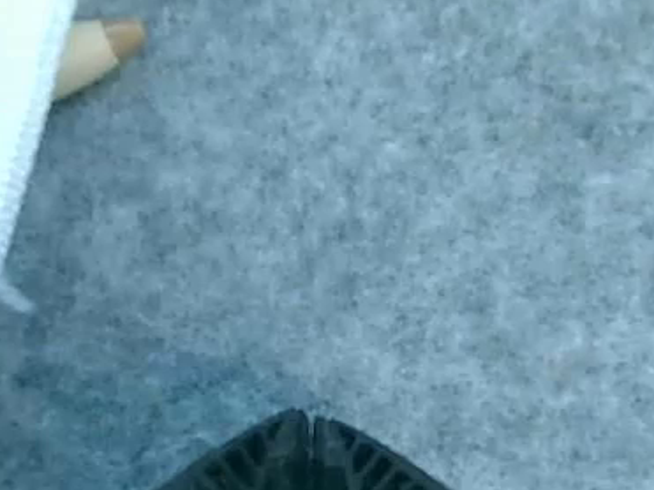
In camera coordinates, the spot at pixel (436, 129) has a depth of 13.4cm.
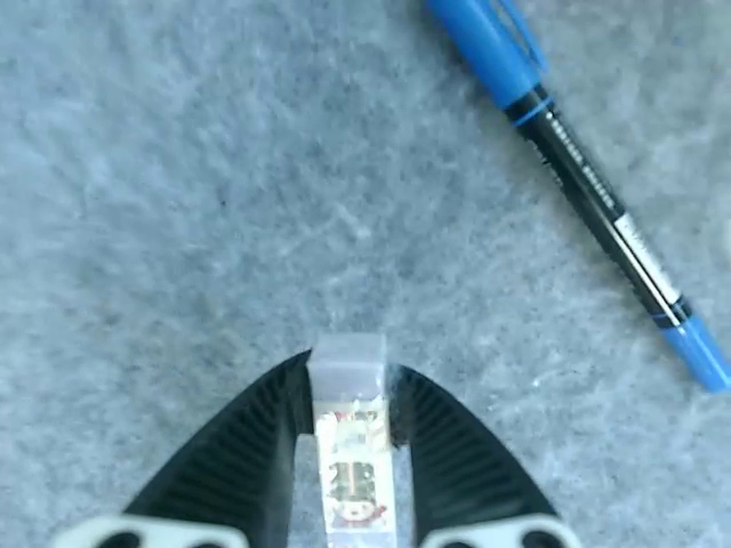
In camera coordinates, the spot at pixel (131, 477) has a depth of 15.3cm.
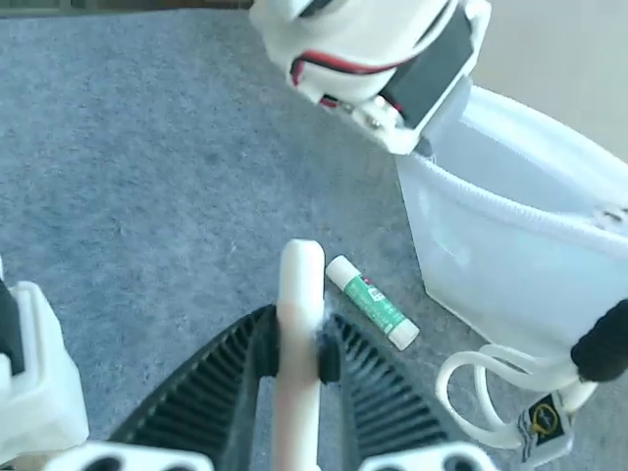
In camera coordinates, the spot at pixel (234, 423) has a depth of 8.6cm.
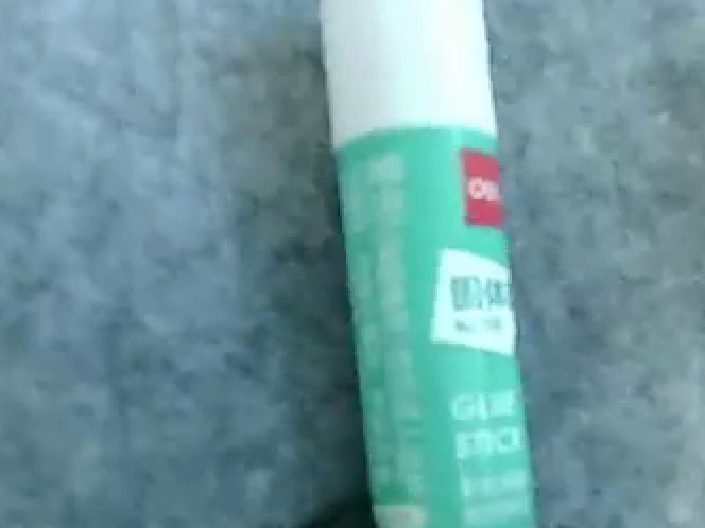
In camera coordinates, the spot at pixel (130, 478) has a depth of 11.4cm.
